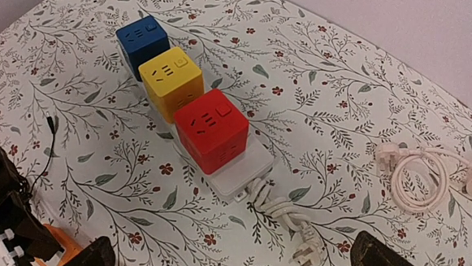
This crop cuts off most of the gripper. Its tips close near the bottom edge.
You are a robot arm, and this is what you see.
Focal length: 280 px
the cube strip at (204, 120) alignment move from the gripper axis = 2.6 cm to the left; 3.9 cm down
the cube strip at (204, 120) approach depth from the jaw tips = 18.7 cm
